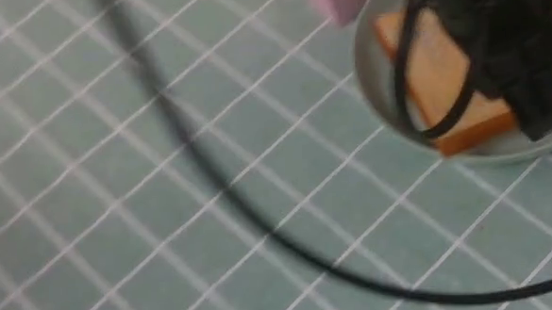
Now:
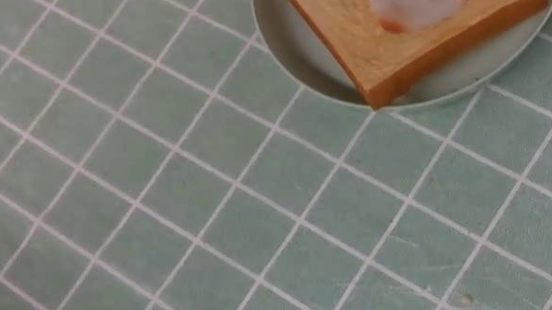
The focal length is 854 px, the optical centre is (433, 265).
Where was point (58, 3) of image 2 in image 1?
[174, 21]
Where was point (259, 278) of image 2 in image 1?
[307, 289]
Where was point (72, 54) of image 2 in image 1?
[177, 66]
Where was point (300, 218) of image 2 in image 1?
[356, 242]
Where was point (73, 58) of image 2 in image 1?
[177, 70]
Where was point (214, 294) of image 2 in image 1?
[263, 297]
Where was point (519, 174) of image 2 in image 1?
out of view
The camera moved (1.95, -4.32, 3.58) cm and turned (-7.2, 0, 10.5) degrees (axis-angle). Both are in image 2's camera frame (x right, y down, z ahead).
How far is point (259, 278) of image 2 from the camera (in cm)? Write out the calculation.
Match in image 1: (307, 289)
Lens distortion: small
With the camera's turn undone = (307, 289) rotated by (7.2, 0, -10.5) degrees = (303, 205)
Shift in y = 205 - 278 = -73 px
Pixels from centre = 205 - 265 = -60 px
Depth = (focal length * move down - pixels from centre * move ahead) / shift = (854 * (-4.32) - (-60) * 3.58) / (-73) = (-3689.28 - (-214.8)) / (-73) = -3474.48 / (-73) = 47.6 cm
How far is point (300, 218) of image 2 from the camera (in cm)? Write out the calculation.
Match in image 1: (356, 242)
Lens distortion: small
With the camera's turn undone = (356, 242) rotated by (7.2, 0, -10.5) degrees = (342, 149)
Shift in y = 149 - 218 = -69 px
Pixels from centre = 149 - 265 = -116 px
Depth = (focal length * move down - pixels from centre * move ahead) / shift = (854 * (-4.32) - (-116) * 3.58) / (-69) = (-3689.28 - (-415.28)) / (-69) = -3274 / (-69) = 47.4 cm
